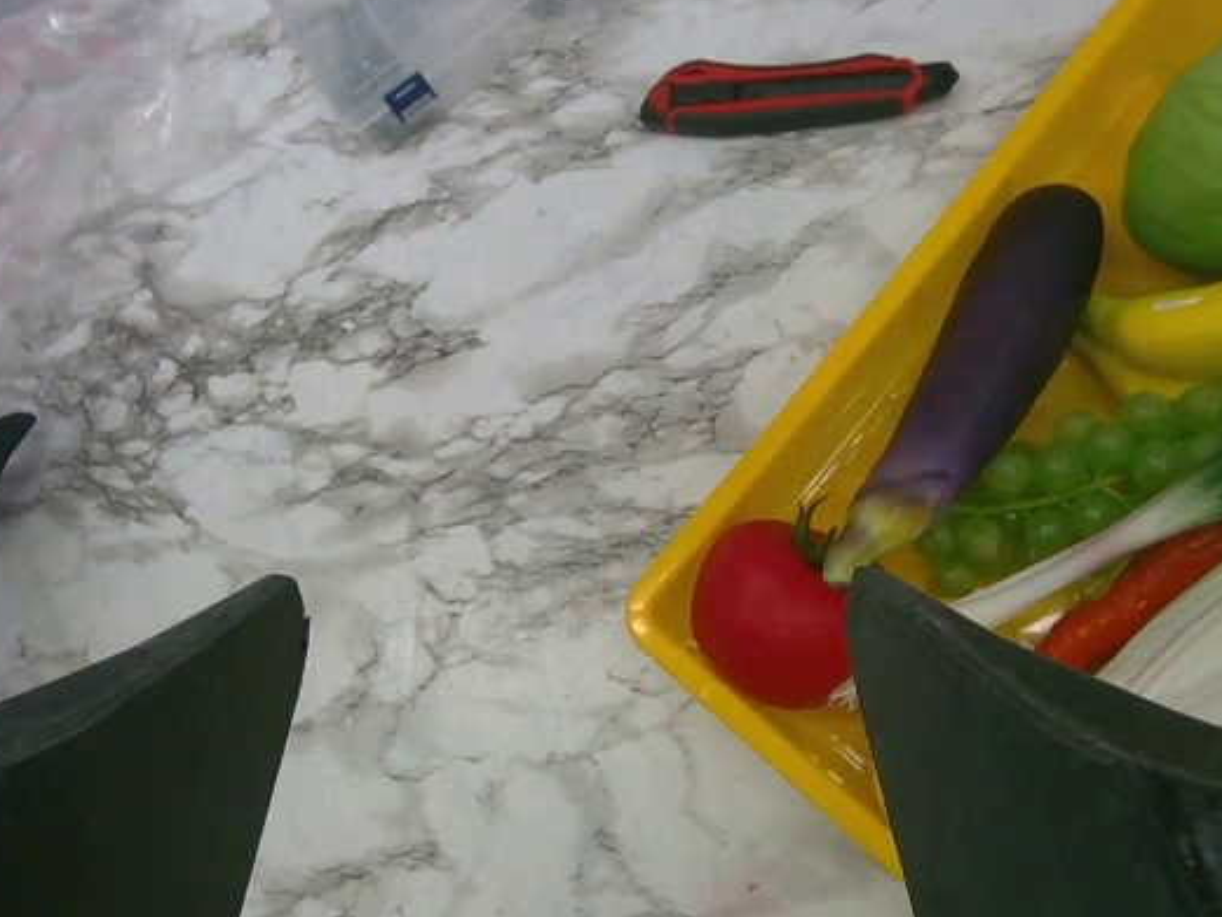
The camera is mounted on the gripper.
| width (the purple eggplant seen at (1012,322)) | 4 cm |
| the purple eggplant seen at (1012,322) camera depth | 36 cm |
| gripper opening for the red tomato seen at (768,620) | 7 cm |
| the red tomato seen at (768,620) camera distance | 35 cm |
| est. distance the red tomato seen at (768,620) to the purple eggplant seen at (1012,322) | 15 cm |
